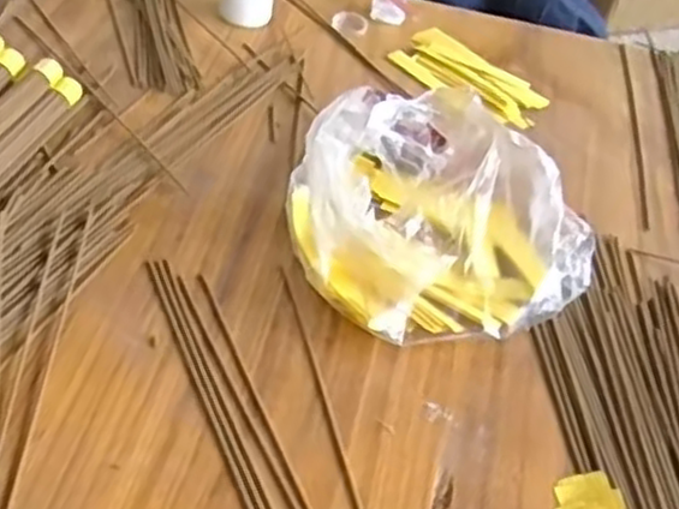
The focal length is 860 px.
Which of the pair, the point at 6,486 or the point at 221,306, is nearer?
the point at 6,486

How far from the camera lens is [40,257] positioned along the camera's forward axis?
612 millimetres

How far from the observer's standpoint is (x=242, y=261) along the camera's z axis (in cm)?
64.6

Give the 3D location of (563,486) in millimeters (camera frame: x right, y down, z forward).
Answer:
(140, 146, 542)

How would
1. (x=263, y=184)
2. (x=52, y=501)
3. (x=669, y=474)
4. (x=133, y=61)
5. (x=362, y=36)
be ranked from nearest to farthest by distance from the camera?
(x=52, y=501), (x=669, y=474), (x=263, y=184), (x=133, y=61), (x=362, y=36)

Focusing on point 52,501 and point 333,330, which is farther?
point 333,330

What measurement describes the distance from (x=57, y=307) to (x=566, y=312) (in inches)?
14.54

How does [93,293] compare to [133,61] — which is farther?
[133,61]

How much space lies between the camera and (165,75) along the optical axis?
78.8cm

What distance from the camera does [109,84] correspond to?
30.46 inches

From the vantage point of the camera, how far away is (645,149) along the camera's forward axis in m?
0.818

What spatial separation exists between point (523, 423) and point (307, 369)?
14.9 centimetres

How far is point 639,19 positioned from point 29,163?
4.995ft

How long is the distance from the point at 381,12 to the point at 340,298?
0.451m

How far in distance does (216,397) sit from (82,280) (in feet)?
0.446

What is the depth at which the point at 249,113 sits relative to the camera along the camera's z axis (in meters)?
0.774

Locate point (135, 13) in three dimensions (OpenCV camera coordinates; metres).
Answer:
(-0.207, -0.244, 0.868)

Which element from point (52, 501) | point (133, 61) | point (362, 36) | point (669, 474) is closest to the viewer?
point (52, 501)

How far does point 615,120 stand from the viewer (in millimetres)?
844

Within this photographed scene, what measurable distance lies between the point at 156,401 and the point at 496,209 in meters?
0.297

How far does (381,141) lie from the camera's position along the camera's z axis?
0.705 m

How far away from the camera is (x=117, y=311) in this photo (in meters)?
0.593

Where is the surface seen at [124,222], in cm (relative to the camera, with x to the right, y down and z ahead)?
(-16.3, -2.4, 64.9)
